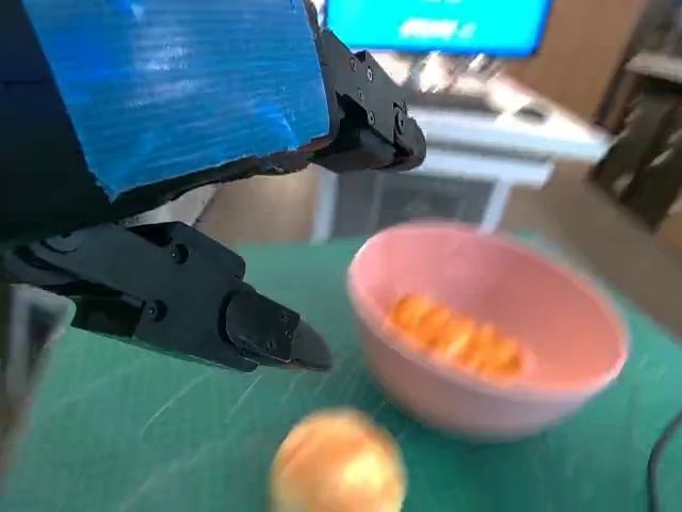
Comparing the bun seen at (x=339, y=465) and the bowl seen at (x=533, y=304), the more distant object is the bowl.
